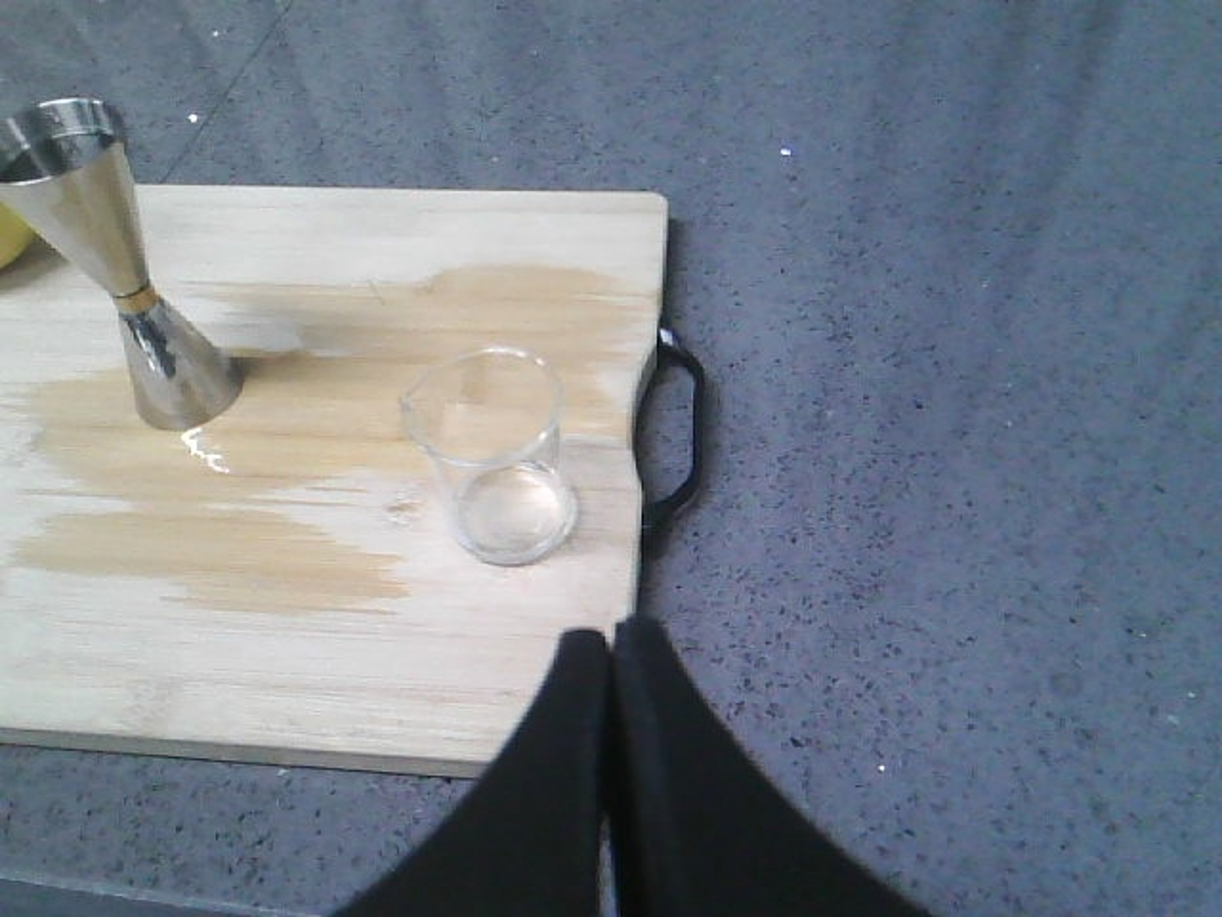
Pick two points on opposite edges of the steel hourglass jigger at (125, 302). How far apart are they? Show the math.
True span ≈ 12.1 cm
Endpoints: (36, 107), (183, 430)
Span in pixels = √((183 − 36)² + (430 − 107)²) = 355 px
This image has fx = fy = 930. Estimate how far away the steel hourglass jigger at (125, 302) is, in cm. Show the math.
Distance = focal length × true span ÷ span in pixels = 930 × 12.1 ÷ 355 = 31.7 cm
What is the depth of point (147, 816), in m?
0.283
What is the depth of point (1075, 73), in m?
0.517
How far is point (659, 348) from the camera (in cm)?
38.7
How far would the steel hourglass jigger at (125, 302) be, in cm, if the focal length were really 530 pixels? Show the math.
Distance = focal length × true span ÷ span in pixels = 530 × 12.1 ÷ 355 = 18.1 cm
